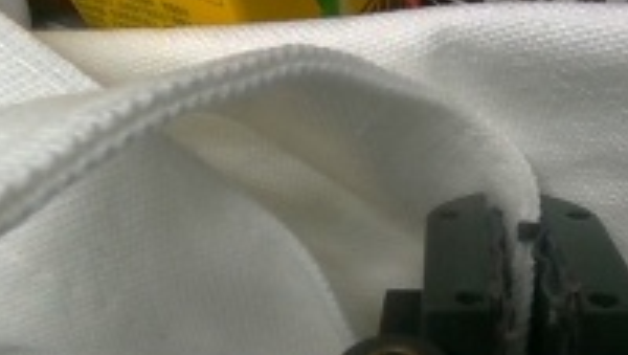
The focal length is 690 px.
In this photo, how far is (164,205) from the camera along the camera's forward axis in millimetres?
87

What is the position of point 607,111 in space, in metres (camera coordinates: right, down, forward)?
(0.041, -0.009, 0.090)

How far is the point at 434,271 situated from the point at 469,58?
2.5 cm

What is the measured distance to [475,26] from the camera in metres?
0.077

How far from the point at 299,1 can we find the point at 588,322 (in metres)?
0.081

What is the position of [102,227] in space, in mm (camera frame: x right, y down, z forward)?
(-24, 6, 86)

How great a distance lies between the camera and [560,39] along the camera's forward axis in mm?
75

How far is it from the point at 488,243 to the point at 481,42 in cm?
2.4

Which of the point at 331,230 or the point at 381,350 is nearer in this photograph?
the point at 381,350

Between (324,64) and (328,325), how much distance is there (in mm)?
38

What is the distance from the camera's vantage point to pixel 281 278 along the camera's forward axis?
0.092 metres

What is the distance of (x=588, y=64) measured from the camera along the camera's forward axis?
0.075m

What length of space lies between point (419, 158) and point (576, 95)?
0.069 ft

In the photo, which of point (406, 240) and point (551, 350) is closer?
point (551, 350)

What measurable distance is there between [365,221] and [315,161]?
0.012 metres

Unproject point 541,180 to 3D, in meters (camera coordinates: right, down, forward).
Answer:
(0.031, 0.000, 0.089)

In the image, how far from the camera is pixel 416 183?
9.0 centimetres

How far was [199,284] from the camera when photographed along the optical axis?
9.2cm

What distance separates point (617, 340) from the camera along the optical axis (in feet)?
0.224

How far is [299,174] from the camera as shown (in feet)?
0.299

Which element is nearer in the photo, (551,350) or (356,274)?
(551,350)
